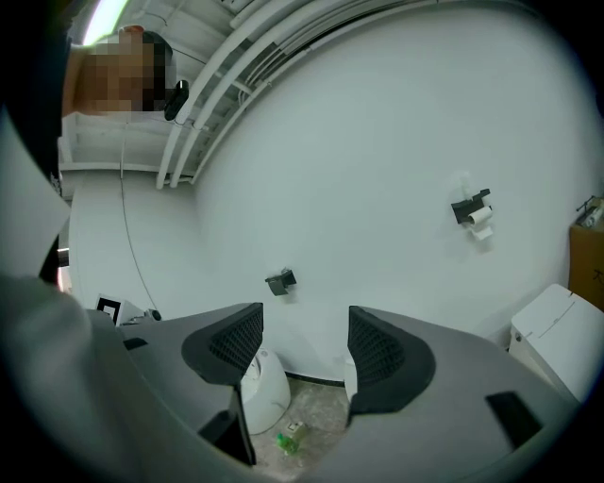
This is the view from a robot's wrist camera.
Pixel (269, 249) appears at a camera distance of 1.000 meters.
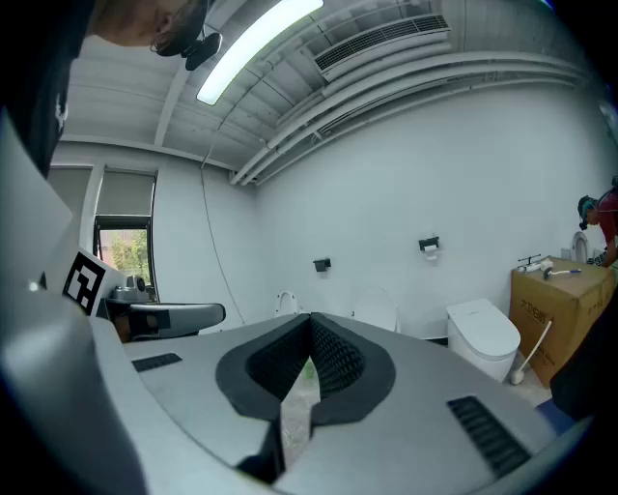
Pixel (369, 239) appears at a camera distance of 1.408 meters.
